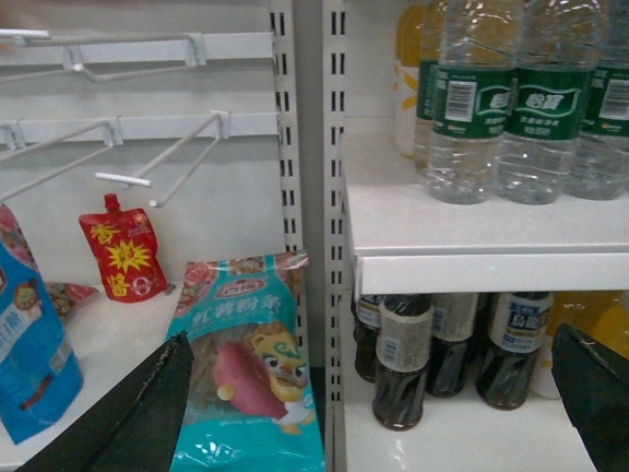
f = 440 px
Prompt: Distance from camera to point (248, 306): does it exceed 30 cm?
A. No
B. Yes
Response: B

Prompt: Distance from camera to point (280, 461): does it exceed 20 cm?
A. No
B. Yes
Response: B

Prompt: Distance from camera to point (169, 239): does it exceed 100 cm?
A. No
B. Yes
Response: A

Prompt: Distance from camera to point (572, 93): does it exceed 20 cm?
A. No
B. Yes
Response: B

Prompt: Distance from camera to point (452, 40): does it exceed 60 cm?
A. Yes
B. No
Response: B

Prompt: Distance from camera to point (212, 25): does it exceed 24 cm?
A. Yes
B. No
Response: A

